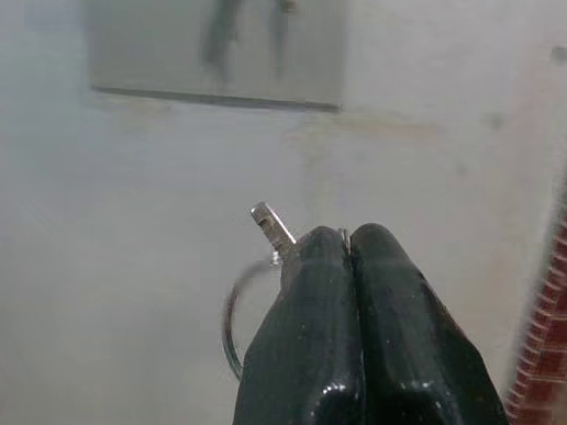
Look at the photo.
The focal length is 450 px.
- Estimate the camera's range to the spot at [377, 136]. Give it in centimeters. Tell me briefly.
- The range from the camera to the spot at [377, 136] is 52.3 centimeters.
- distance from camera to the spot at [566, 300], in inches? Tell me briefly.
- The range from the camera to the spot at [566, 300] is 20.6 inches.
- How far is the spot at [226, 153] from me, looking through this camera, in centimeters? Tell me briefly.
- From where the picture was taken, the spot at [226, 153] is about 56.1 centimeters away.
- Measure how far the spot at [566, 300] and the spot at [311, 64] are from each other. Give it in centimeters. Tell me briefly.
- The real-world distance between the spot at [566, 300] and the spot at [311, 64] is approximately 41.5 centimeters.
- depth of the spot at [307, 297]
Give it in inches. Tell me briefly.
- Looking through the camera, the spot at [307, 297] is about 2.7 inches away.
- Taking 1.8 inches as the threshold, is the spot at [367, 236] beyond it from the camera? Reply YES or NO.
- YES
